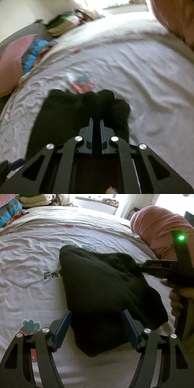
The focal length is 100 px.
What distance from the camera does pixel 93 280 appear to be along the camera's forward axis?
0.16 meters

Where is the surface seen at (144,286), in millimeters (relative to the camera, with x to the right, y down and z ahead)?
(101, -9, 186)

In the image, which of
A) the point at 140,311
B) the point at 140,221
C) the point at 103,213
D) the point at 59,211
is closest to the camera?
the point at 140,311

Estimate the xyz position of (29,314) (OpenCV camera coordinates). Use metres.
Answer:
(-0.126, 0.046, 0.145)

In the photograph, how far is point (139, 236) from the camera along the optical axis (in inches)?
20.19

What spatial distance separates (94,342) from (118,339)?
35mm

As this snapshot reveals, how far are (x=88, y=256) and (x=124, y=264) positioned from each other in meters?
0.09

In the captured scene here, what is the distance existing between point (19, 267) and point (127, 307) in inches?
10.82

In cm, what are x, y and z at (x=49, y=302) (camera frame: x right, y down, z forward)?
(-9.4, 2.3, 17.4)

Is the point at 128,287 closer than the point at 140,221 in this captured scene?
Yes

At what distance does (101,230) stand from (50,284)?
44.4 centimetres

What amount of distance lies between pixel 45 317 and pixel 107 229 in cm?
57.6

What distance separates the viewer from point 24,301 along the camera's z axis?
15.6 centimetres

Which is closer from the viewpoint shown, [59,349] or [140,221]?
[59,349]

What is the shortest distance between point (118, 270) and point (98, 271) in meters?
0.05

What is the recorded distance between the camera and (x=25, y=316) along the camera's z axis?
0.14 m

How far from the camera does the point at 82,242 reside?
340 mm

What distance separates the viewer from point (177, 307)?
133 millimetres

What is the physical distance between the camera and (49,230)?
337 mm

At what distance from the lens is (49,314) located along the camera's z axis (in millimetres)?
159

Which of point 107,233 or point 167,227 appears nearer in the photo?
point 167,227

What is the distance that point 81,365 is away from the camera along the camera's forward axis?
0.387 ft

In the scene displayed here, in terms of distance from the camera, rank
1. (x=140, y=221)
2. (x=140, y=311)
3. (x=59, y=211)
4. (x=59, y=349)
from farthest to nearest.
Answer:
(x=59, y=211) > (x=140, y=221) > (x=140, y=311) > (x=59, y=349)
